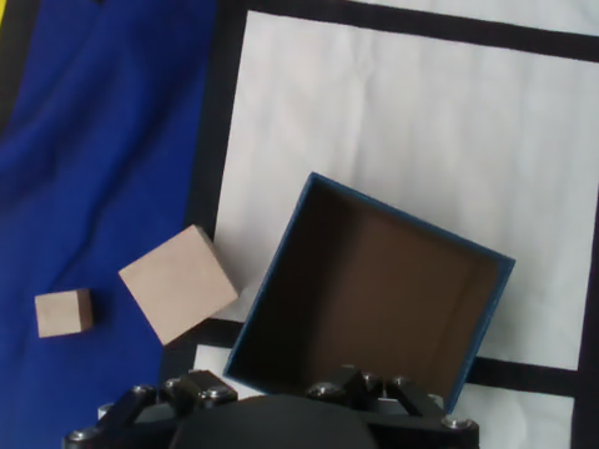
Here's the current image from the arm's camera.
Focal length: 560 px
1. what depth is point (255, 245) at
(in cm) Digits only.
44
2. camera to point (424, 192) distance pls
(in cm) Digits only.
45
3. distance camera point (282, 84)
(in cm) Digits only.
45
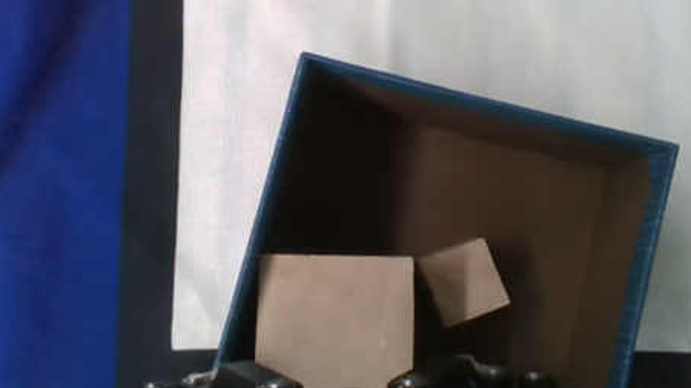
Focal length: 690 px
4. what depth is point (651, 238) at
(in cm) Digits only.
25
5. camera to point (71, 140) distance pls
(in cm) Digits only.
34
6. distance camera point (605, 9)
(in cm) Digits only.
33
